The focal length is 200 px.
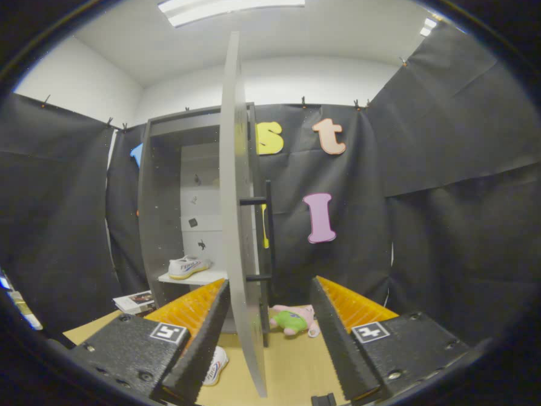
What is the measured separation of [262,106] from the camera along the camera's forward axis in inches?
47.77

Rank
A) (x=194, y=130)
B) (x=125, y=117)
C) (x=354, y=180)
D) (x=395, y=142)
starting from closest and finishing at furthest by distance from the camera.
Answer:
(x=194, y=130), (x=395, y=142), (x=354, y=180), (x=125, y=117)

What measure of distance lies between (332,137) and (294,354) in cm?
127.2

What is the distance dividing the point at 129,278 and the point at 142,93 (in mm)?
2300

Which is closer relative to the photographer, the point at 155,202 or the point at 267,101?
the point at 155,202

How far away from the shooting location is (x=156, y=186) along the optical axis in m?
0.619

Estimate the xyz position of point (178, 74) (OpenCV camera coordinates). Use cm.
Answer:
(-106.6, -174.4, 165.8)

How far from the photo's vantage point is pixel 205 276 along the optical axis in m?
0.591

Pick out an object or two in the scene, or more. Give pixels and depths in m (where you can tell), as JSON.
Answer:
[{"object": "wooden floor", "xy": [291, 370]}, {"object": "pale shelf", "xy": [194, 279], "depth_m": 0.561}, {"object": "shoe cabinet door", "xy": [237, 225]}]

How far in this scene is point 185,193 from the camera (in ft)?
2.728

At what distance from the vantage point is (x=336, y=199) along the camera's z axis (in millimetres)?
1088

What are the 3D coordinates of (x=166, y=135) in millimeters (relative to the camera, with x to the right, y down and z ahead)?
(-329, -250, 539)

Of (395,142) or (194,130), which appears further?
(395,142)

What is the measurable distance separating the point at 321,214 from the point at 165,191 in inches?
31.83

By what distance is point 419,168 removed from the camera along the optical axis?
698 mm

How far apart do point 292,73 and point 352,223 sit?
1555 mm

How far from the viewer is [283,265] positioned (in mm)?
1066

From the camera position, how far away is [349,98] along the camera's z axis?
4.361 ft
